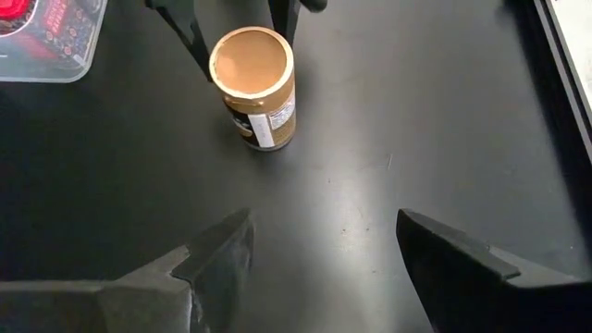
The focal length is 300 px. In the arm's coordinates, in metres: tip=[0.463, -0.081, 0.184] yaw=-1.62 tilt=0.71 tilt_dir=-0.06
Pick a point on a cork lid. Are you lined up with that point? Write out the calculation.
Cork lid: at (252, 60)
Spot straight below the gripper: (311, 253)
Error right in the image ≈ -0.046 m
Error up in the image ≈ 0.123 m
Image right, in the arm's axes = (cos(yaw), sin(yaw)) = (cos(-1.62), sin(-1.62)) = (-0.049, -0.999)
Image up, in the arm's axes = (-sin(yaw), cos(yaw)) = (0.999, -0.049)
Move = error right · image right + error up · image up = -0.046 · (-0.049, -0.999) + 0.123 · (0.999, -0.049) = (0.125, 0.040) m
Goal = tip + move = (0.463, -0.081) + (0.125, 0.040) = (0.588, -0.041) m
Length of the move = √(0.125² + 0.040²) = 0.131 m
Lined up (within 0.02 m)? 0.131 ≥ 0.02, so no
